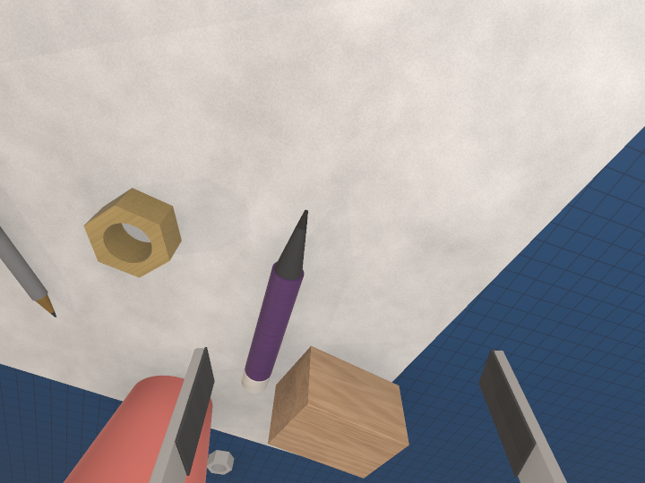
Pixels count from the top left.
Measured from the camera, the pen at (23,273) is 23.1 cm away.
The photo places the marker at (276,310) at a depth of 22.9 cm.
The depth of the block at (338,414) is 23.9 cm.
distance from the surface at (606,93) to the pen at (23,273) is roughly 32.0 cm
The camera's distance to the cup at (140,437) comes out to 24.2 cm.
Comparing the nut at (124,245) with the surface at (606,93), the object at greater depth is the nut at (124,245).
